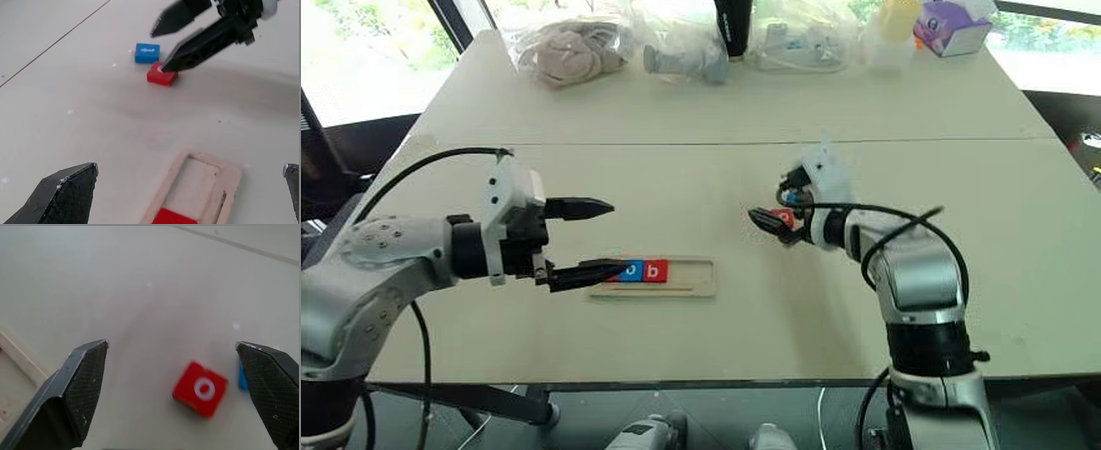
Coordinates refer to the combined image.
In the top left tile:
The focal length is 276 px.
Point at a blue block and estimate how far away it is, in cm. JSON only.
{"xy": [147, 52], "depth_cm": 33.7}
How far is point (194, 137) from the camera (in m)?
0.266
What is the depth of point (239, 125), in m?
0.276
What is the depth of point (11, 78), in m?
0.317
